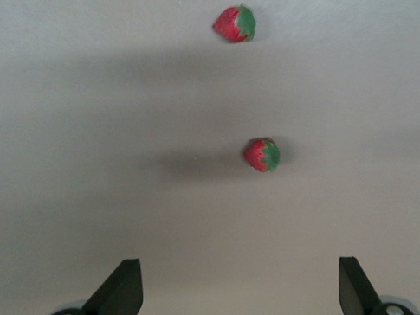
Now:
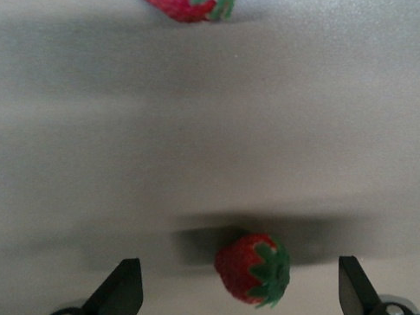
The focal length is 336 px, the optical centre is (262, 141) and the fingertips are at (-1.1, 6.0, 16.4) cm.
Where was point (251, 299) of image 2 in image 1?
[261, 164]
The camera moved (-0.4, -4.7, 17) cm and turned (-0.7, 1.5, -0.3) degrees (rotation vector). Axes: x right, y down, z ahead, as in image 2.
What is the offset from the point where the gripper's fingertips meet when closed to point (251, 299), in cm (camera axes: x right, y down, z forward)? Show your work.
Same point in image 1: (261, 164)
Lens distortion: small
Corrected for the turn = (261, 164) rotated by (0.7, -1.5, 0.3) degrees = (252, 160)
Disparity in y = 160 − 299 = -139 px
Pixels from centre = 160 − 141 = 19 px
Depth = (focal length × move down − pixels from centre × move ahead) ÷ disparity = (336 × (-4.7) − 19 × 17) ÷ (-139) = (-1579.2 − 323) ÷ (-139) = -1902.2 ÷ (-139) = 13.7 cm
Right of the camera = (x − centre x) × depth ÷ focal length = (251 − 262) × 13.7 ÷ 336 = -0.4 cm
Down from the camera = (y − centre y) × depth ÷ focal length = (299 − 141) × 13.7 ÷ 336 = 6.4 cm
Offset = (right, down, depth) − fingertips = (-0.4, 6.4, 13.7) − (-1.1, 6.0, 16.4) = (0.7, 0.4, -2.7) cm
Is that point where the fingertips would close? maybe
